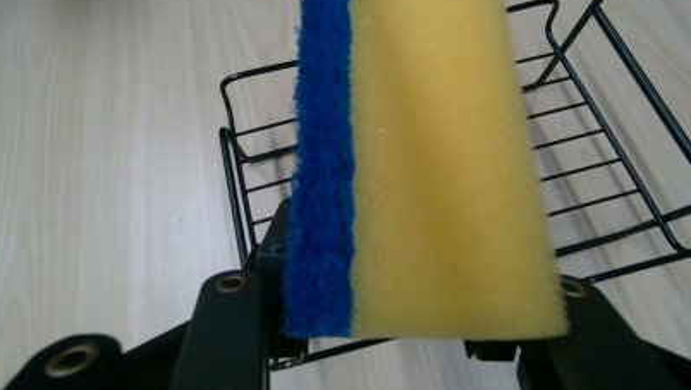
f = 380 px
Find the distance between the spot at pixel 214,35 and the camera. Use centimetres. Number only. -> 28.0
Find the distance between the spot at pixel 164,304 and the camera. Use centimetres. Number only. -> 21.2
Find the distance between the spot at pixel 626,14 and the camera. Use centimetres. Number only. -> 26.3
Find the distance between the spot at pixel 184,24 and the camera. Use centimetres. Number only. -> 28.6
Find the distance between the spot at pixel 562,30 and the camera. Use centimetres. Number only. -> 26.1
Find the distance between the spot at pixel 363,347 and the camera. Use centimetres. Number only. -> 19.9
